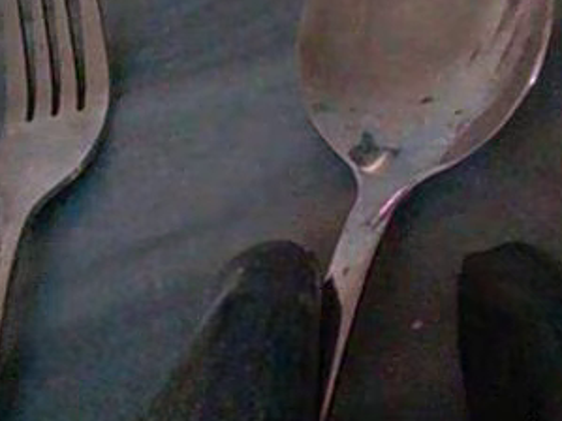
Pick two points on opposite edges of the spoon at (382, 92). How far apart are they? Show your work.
Actual span ~ 3.5 cm
Edges: (300, 72), (506, 123)
Span in the image = sqrt((506 - 300)**2 + (123 - 72)**2) = 212 px
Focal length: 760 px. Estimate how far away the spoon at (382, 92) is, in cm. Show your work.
Distance from the camera = focal length * actual span / span in the image = 760 * 3.5 / 212 = 12.5 cm
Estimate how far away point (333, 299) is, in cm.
10.3
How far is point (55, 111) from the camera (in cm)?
13.6
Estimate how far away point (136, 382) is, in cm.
10.8
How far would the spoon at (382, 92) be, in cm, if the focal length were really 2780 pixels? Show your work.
Distance from the camera = focal length * actual span / span in the image = 2780 * 3.5 / 212 = 45.9 cm
